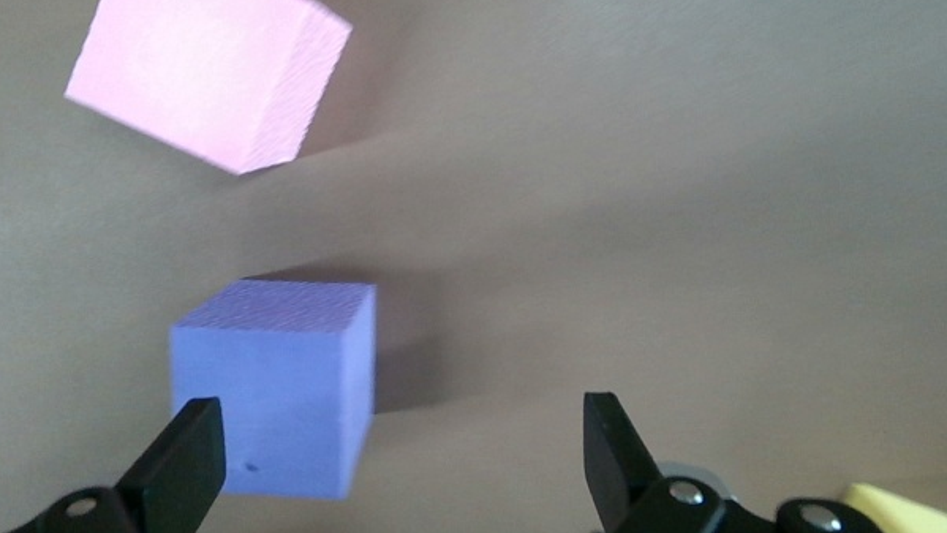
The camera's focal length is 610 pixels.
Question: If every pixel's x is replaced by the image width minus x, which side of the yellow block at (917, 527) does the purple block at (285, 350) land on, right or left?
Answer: right

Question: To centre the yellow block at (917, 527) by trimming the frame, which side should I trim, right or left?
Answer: left

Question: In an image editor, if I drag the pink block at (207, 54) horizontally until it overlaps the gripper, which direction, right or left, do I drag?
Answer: right

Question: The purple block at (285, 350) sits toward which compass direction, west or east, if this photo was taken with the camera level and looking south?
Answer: east

